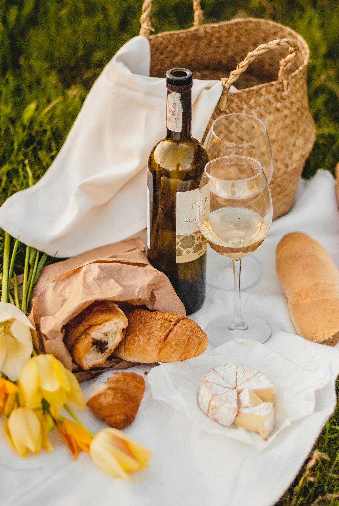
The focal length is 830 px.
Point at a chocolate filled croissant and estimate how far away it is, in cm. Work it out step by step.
Location: (95, 333)
Edges: (74, 360), (116, 305)
Span in pixels = √((116 - 74)² + (360 - 305)²) = 69 px
True span ≈ 7.8 cm
Distance from the camera = focal length × true span / span in pixels = 830 × 7.8 / 69 = 93.8 cm
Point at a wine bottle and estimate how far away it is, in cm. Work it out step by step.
Location: (178, 197)
Edges: (174, 68), (188, 313)
Span in pixels = √((188 - 174)² + (313 - 68)²) = 245 px
True span ≈ 28.6 cm
Distance from the camera = focal length × true span / span in pixels = 830 × 28.6 / 245 = 96.9 cm
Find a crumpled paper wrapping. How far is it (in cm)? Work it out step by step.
Location: (93, 285)
Edges: (35, 324), (152, 267)
Span in pixels = √((152 - 35)² + (324 - 267)²) = 130 px
True span ≈ 15.2 cm
Distance from the camera = focal length × true span / span in pixels = 830 × 15.2 / 130 = 97.0 cm
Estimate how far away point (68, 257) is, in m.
1.112
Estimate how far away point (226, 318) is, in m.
1.059
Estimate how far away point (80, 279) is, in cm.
96.6
